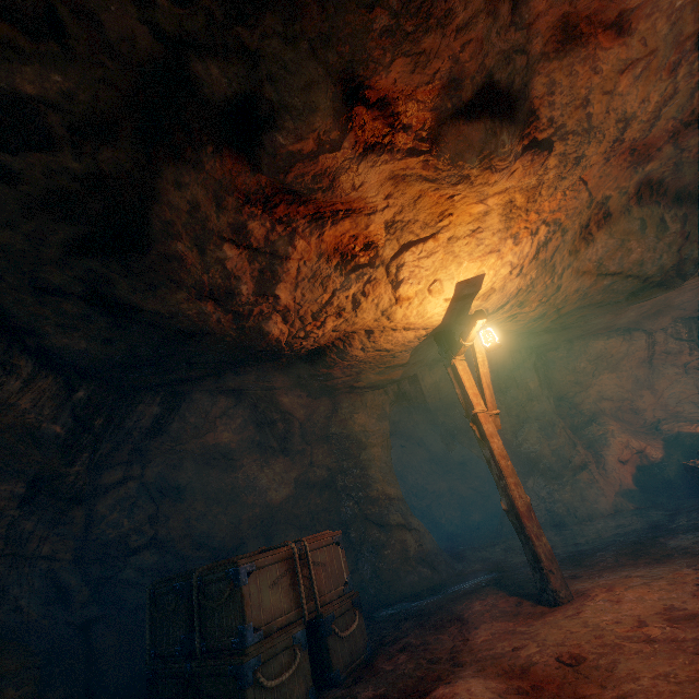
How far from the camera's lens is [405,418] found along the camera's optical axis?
14.5 m

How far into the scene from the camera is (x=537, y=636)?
13.5 feet

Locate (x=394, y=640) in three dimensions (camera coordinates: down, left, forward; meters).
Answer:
(4.54, -0.71, 5.45)

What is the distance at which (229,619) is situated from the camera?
13.4 ft

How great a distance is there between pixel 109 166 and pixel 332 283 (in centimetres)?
266

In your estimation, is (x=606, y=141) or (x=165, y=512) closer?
(x=606, y=141)

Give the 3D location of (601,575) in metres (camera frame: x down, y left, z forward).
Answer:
(3.68, -4.10, 5.70)

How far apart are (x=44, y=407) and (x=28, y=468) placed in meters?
1.11

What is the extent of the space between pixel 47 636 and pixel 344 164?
8.07m

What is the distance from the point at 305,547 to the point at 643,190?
8038 millimetres

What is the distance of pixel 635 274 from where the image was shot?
710 centimetres

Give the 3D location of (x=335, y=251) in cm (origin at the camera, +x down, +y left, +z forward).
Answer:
(-129, 18, 461)

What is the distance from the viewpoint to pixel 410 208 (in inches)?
169

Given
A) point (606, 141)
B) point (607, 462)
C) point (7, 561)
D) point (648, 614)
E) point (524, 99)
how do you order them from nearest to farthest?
point (524, 99), point (648, 614), point (606, 141), point (7, 561), point (607, 462)

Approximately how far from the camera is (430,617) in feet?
19.9

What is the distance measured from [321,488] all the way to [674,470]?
1099 centimetres

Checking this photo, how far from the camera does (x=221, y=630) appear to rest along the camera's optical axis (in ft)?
13.5

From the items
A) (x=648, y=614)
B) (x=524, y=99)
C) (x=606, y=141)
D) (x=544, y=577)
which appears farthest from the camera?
(x=544, y=577)

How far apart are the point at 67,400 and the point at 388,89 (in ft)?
21.0

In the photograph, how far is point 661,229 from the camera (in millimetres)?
6477

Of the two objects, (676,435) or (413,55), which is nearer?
(413,55)

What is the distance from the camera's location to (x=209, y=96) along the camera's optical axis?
2.86 meters

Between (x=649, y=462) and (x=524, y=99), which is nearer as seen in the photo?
(x=524, y=99)
